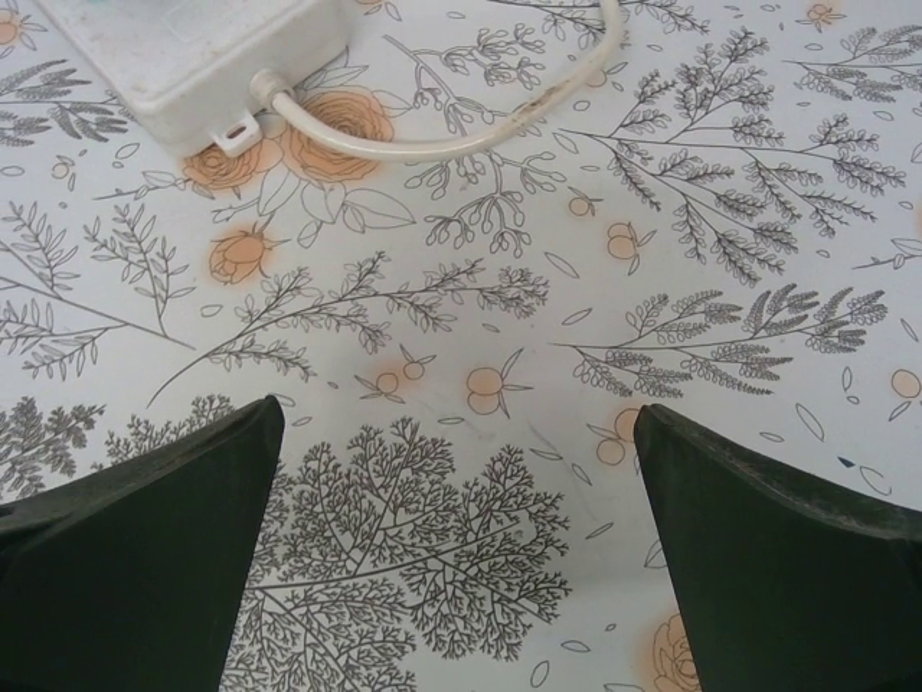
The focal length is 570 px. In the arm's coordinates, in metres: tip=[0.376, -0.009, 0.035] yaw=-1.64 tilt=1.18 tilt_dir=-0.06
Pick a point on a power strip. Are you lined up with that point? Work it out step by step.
Power strip: at (180, 61)
Where the gripper would land if it went straight down: (458, 432)
Gap right in the image ≈ -0.089 m
Gap up in the image ≈ 0.112 m
Image right, in the arm's axes = (cos(yaw), sin(yaw)) = (cos(-1.64), sin(-1.64)) = (-0.069, -0.998)
Image up, in the arm's axes = (-sin(yaw), cos(yaw)) = (0.998, -0.069)
Move = gap right · image right + gap up · image up = -0.089 · (-0.069, -0.998) + 0.112 · (0.998, -0.069) = (0.118, 0.081) m
Target = tip + move = (0.376, -0.009) + (0.118, 0.081) = (0.494, 0.072) m
Distance to move = √(0.118² + 0.081²) = 0.143 m
Lined up (within 0.02 m)? 0.143 ≥ 0.02, so no
